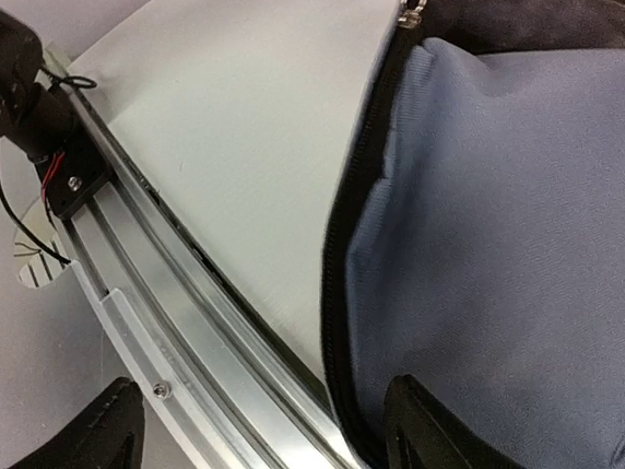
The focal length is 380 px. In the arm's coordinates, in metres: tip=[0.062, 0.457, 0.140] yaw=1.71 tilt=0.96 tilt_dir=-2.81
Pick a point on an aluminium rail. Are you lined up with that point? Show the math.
Aluminium rail: at (178, 317)
Going straight down, the gripper lands at: (330, 388)
Offset right in the image ≈ -0.101 m
Offset up in the image ≈ 0.049 m
Image right, in the arm's axes = (cos(yaw), sin(yaw)) = (cos(1.71), sin(1.71)) = (-0.139, 0.990)
Image up, in the arm's axes = (-sin(yaw), cos(yaw)) = (-0.990, -0.139)
Move = offset right × image right + offset up × image up = -0.101 × (-0.139, 0.990) + 0.049 × (-0.990, -0.139) = (-0.034, -0.107) m
Target = tip + move = (0.062, 0.457) + (-0.034, -0.107) = (0.028, 0.350) m
Distance to move = √((-0.034)² + (-0.107)²) = 0.112 m
Lined up (within 0.02 m)? 0.112 ≥ 0.02, so no
